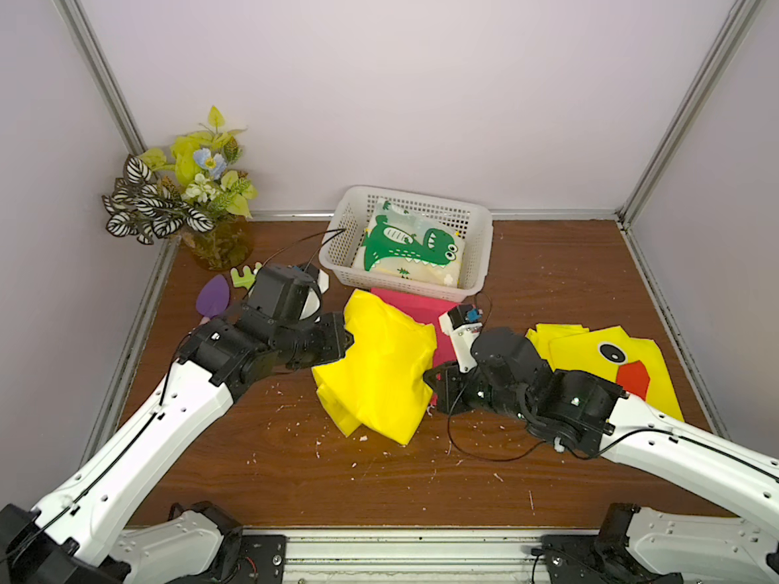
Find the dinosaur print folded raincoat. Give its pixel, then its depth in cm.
(404, 241), 108.4 cm
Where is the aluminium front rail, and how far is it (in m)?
(325, 582), 0.736 m
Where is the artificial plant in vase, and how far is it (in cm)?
(199, 190), 96.2 cm
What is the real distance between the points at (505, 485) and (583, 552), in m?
0.14
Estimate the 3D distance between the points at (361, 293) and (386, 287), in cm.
25.7
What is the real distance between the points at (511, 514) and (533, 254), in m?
0.59
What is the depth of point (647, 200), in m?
1.19
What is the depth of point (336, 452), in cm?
86.1
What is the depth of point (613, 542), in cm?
64.3
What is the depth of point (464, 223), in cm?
113.4
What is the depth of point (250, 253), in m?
1.16
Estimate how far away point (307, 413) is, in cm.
90.3
